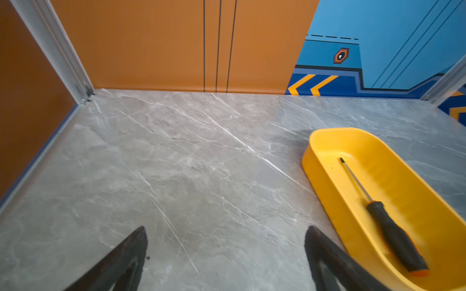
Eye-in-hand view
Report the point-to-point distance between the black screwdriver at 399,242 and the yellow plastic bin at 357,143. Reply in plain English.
A string stretched from the black screwdriver at 399,242 to the yellow plastic bin at 357,143 would measure 6.9 in.
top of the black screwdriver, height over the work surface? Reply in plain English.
Measured up from the work surface, the highest point of the black screwdriver is at 0.8 in.
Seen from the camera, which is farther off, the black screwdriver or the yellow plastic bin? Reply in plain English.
Of the two, the black screwdriver and the yellow plastic bin, the farther is the yellow plastic bin.
